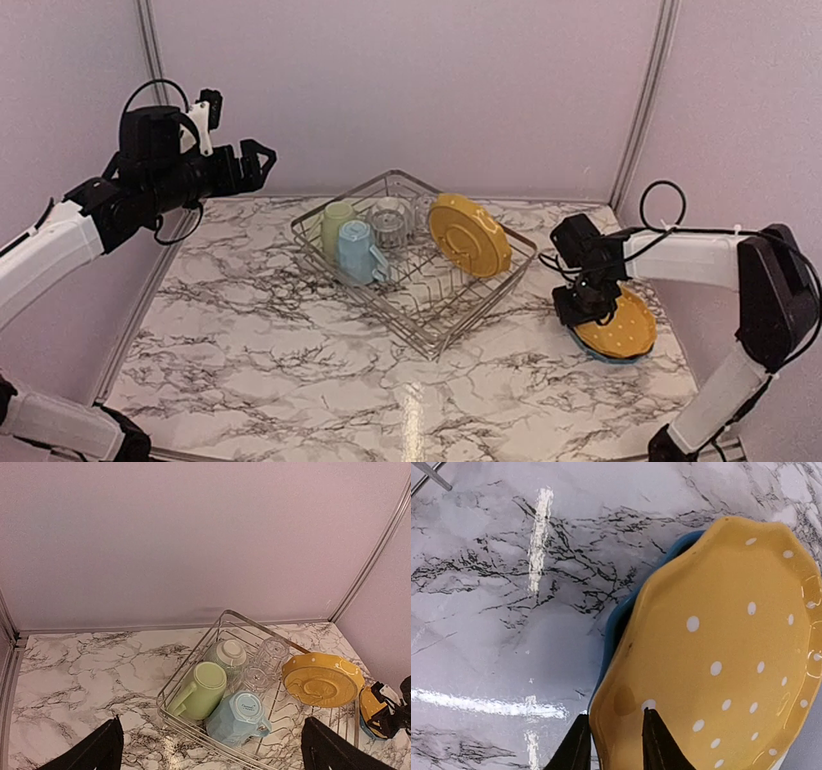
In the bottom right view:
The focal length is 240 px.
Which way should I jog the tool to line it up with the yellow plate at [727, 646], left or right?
right
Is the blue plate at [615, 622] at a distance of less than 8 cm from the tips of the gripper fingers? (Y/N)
Y
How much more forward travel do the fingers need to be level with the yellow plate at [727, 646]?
1.6 in
